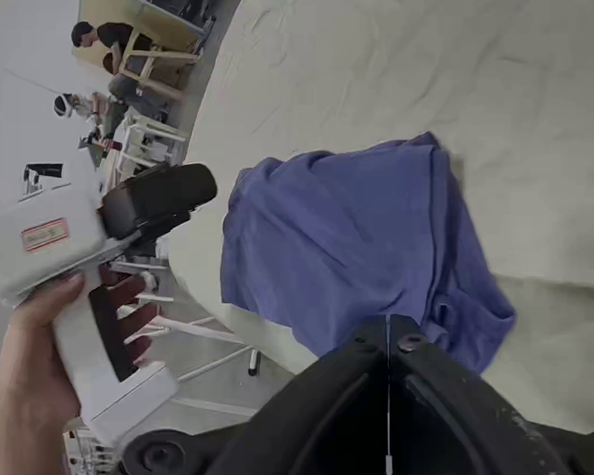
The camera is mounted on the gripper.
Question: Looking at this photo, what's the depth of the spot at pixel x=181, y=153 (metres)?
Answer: 2.414 m.

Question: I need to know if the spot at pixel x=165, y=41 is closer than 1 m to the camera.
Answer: No.

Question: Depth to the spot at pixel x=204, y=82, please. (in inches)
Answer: 94.1 in.

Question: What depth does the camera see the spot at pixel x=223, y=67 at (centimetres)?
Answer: 55.7 cm.

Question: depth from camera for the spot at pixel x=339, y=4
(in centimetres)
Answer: 31.9 cm.

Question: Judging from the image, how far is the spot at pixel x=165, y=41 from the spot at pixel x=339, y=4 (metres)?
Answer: 3.143 m.

